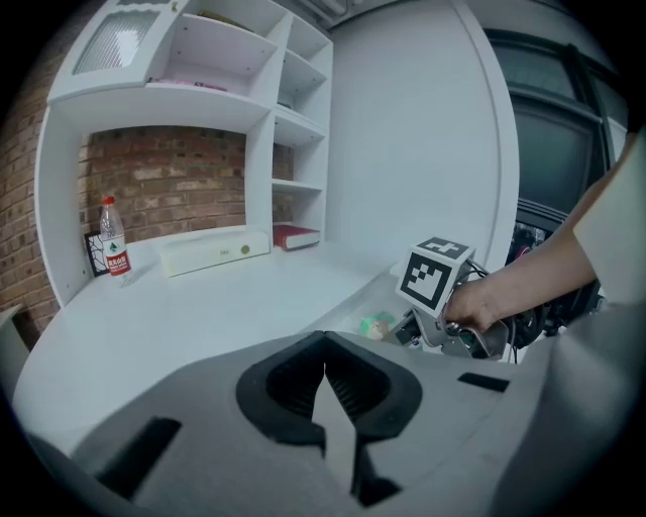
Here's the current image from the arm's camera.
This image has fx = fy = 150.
Q: Which is farther away in this picture, the box at pixel [380, 325] or point [343, 280]?
A: That's point [343, 280].
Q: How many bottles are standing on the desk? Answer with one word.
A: One
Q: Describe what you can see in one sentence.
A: A white desk with shelves above it stands against a brick wall, with a bottle, a long whitish box and a red book-like item on it, while a person's hand on the right holds a device with a black-and-white marker cube.
Q: From where the camera sits, does point [329, 148] lie nearer than point [430, 300]?
A: Nope.
Q: Need depth of point [221, 165] from the camera.
A: Its depth is about 56.7 cm.
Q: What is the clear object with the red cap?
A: It is a plastic bottle with a red label.
